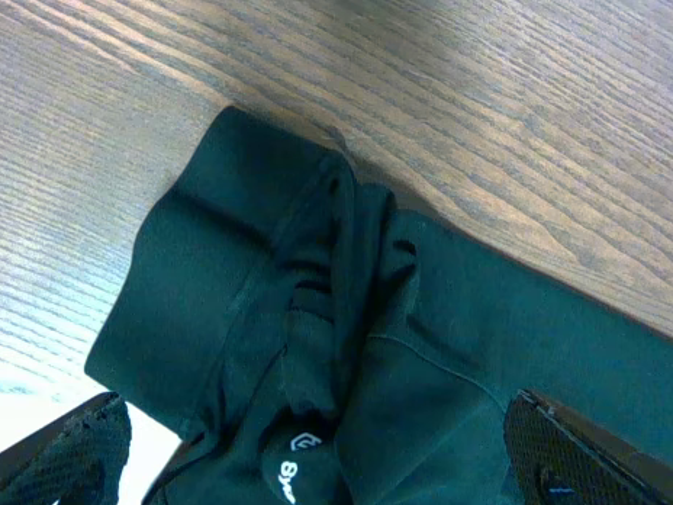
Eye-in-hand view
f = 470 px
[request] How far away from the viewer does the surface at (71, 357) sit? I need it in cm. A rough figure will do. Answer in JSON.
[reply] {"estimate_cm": 25}
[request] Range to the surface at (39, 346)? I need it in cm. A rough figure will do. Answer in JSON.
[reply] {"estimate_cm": 25}
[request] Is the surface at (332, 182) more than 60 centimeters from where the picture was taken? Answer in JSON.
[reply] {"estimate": false}
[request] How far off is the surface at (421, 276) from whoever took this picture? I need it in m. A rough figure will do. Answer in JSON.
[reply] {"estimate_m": 0.28}
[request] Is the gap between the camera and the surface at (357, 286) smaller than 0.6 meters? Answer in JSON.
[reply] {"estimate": true}
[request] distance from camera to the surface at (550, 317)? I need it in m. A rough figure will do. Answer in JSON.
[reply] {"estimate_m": 0.31}
